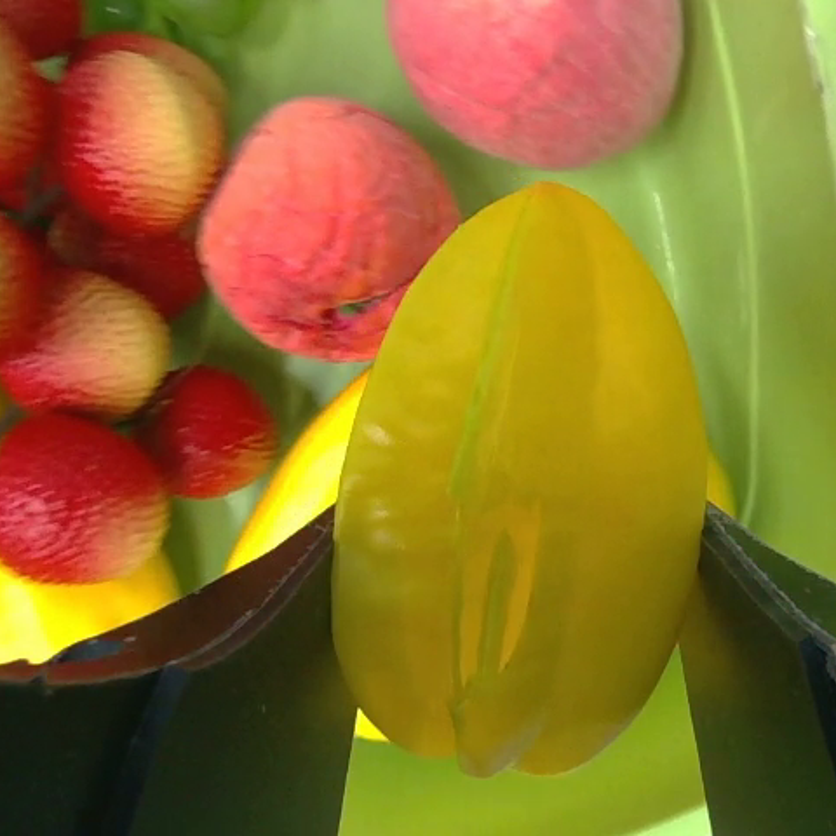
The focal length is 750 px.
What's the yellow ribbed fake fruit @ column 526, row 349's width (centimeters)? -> 5.5 centimeters.
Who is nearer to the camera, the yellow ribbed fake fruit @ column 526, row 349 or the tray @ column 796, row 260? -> The yellow ribbed fake fruit.
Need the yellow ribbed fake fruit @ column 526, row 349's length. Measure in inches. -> 3.6 inches.
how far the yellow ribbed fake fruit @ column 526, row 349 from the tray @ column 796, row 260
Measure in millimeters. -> 96 millimeters.
